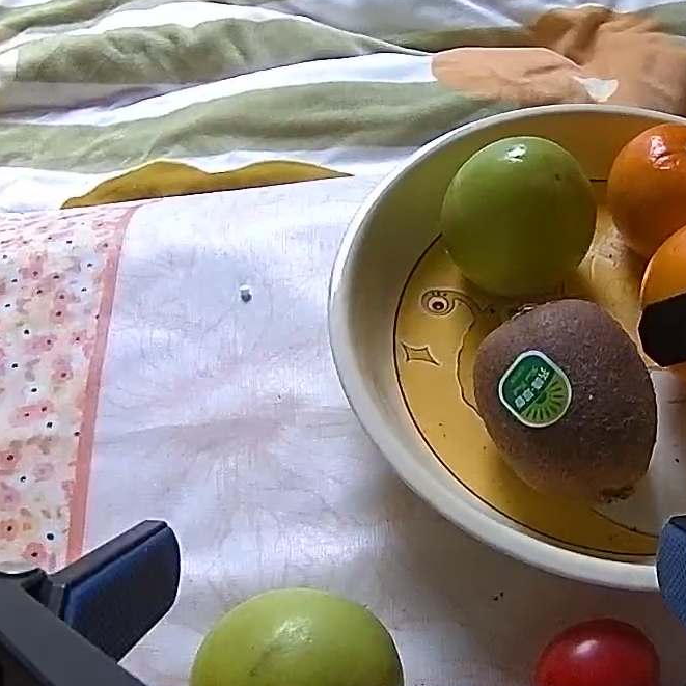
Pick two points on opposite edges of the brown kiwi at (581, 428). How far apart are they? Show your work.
True span ≈ 6.0 cm
Opposite edges: (523, 311), (616, 498)
Span in pixels = sqrt((616 - 523)^2 + (498 - 311)^2) = 209 px
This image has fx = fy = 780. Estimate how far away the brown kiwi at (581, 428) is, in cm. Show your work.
Distance = focal length * true span / span in pixels = 780 * 6.0 / 209 = 22.4 cm
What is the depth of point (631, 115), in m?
0.30
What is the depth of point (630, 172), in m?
0.27
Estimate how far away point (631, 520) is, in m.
0.23
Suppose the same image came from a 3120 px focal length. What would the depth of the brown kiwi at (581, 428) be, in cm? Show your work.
Distance = focal length * true span / span in pixels = 3120 * 6.0 / 209 = 89.6 cm
